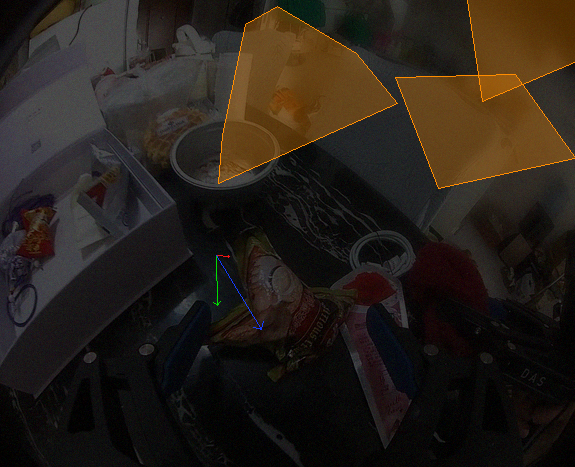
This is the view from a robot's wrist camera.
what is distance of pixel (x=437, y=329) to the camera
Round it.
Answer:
12 centimetres.
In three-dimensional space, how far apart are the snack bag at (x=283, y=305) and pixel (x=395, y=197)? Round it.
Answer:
44 centimetres.
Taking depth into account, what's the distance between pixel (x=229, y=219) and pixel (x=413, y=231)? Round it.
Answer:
21 centimetres.
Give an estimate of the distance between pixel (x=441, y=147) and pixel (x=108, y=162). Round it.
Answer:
55 centimetres.
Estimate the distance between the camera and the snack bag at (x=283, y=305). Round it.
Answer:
11 centimetres.
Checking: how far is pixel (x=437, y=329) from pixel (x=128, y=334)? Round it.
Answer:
22 centimetres.
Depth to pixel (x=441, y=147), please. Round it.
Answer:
35 centimetres.
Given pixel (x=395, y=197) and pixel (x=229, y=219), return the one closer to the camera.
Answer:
Pixel (x=229, y=219).
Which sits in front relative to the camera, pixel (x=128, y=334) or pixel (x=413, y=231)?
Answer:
Pixel (x=128, y=334).
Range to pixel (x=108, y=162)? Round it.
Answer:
15 centimetres.
